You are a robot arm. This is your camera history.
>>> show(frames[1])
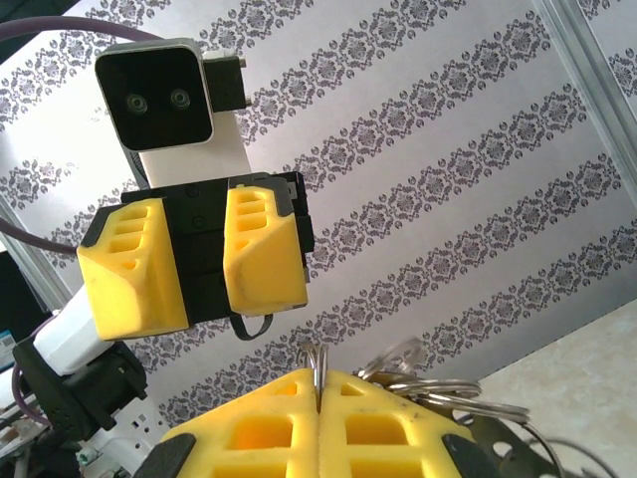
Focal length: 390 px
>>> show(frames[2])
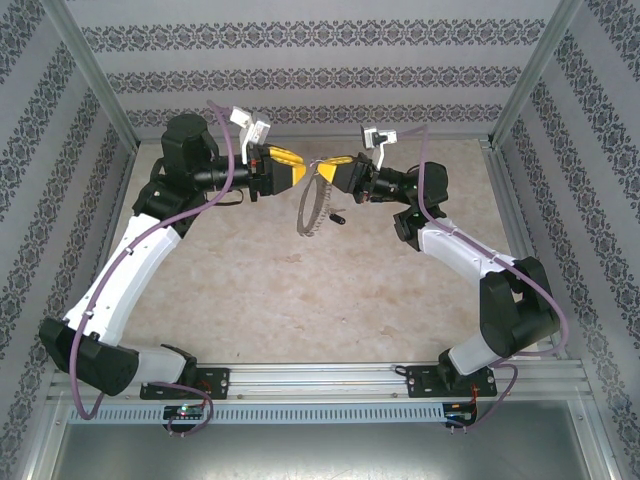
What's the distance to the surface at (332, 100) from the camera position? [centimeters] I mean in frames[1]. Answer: roughly 68.1 centimetres
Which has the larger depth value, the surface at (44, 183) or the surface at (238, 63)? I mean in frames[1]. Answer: the surface at (44, 183)
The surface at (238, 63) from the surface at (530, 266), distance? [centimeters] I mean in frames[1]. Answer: roughly 69.4 centimetres
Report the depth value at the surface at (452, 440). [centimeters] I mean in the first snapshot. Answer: roughly 6.1 centimetres
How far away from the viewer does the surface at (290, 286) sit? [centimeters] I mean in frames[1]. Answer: roughly 13.7 centimetres
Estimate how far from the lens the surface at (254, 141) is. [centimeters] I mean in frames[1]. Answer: roughly 69.9 centimetres
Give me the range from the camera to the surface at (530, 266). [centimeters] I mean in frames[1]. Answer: roughly 71.2 centimetres
